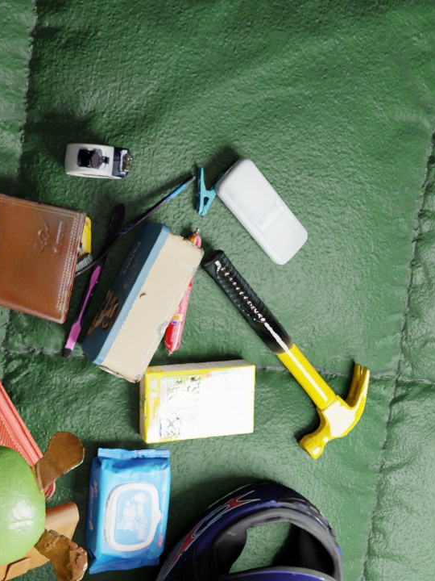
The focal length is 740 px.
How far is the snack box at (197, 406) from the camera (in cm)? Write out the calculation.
Endpoints: (139, 406), (254, 396)
True size: about 13.9 cm
Apparent size = sqrt((254 - 139)^2 + (406 - 396)^2) = 115 px
Distance = focal length * true size / apparent size = 740 * 13.9 / 115 = 89.4 cm
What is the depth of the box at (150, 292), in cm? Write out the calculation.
Endpoints: (176, 234), (105, 372)
True size: about 17.2 cm
Apparent size = sqrt((176 - 105)^2 + (372 - 234)^2) = 155 px
Distance = focal length * true size / apparent size = 740 * 17.2 / 155 = 82.1 cm
